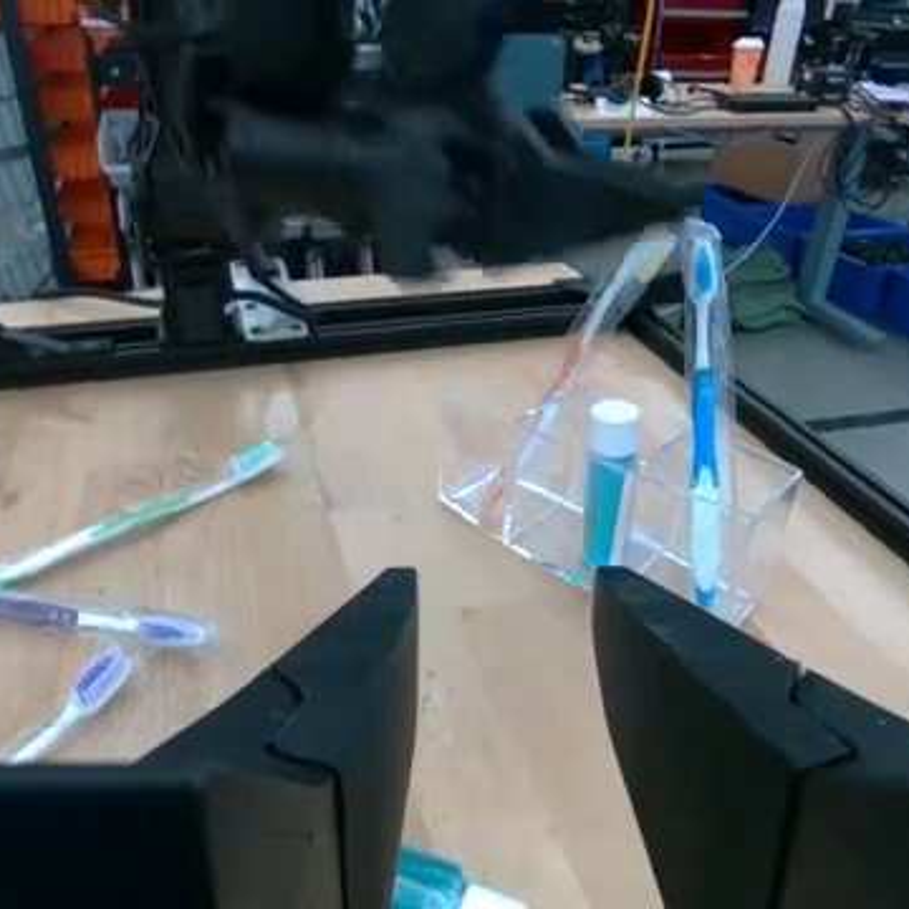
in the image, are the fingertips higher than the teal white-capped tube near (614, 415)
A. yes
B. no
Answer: B
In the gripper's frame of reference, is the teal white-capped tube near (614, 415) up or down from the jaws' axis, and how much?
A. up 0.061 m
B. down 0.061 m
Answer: B
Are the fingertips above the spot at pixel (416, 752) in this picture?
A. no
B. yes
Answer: B
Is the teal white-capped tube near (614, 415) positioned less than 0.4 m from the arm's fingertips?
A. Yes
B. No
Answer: A
